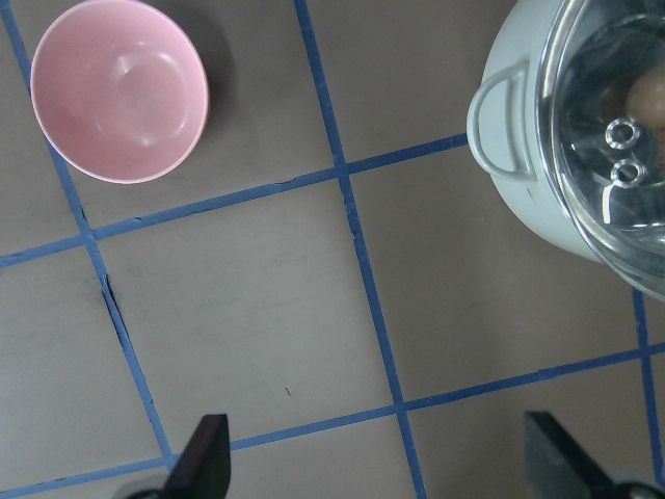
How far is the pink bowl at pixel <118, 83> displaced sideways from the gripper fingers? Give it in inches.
7.6in left
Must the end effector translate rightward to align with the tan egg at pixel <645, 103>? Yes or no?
Yes
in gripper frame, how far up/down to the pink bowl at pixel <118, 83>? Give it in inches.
6.7in up
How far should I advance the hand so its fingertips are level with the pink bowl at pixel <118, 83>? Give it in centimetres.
Roughly 25.9cm
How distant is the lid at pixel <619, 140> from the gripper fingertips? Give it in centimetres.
Roughly 32.5cm
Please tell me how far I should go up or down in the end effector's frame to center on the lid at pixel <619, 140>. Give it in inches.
4.7in up
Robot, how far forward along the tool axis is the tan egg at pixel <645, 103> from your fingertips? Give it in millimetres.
Roughly 204mm
